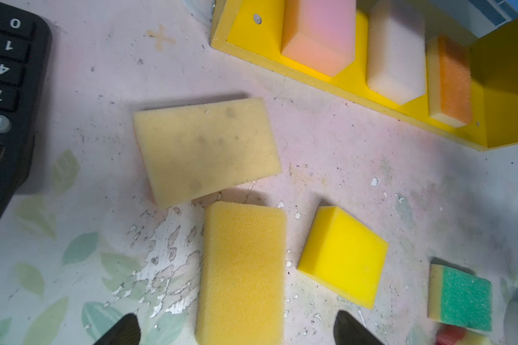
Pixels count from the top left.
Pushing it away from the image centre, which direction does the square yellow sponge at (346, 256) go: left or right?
Right
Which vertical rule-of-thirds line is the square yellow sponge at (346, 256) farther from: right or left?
Left
